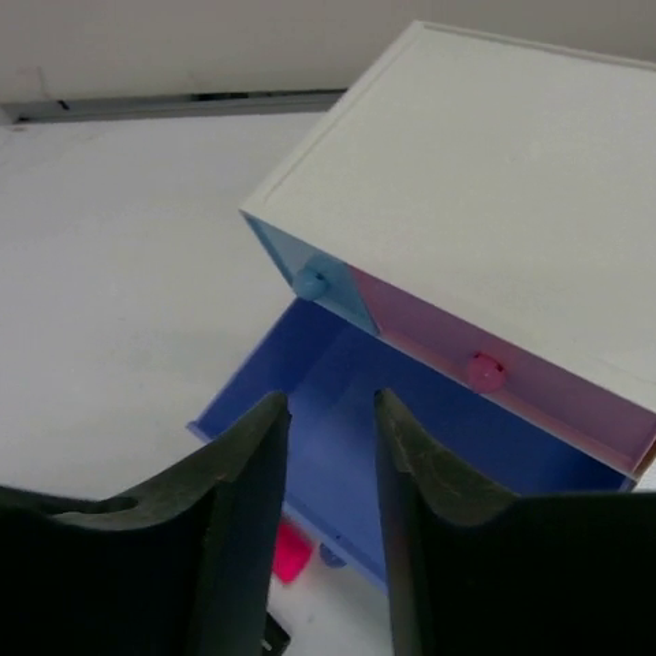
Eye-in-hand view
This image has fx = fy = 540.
Operator: how much to nudge the hand left or right for the drawer located at (361,410)
I need it in cm. Answer in JSON. Use signs: + is left.
Robot: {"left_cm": -1.4}
Operator: How far forward must the end effector still travel before its fingertips come level with the drawer located at (361,410) (cm)? Answer in JSON.
Robot: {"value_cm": 12.7}
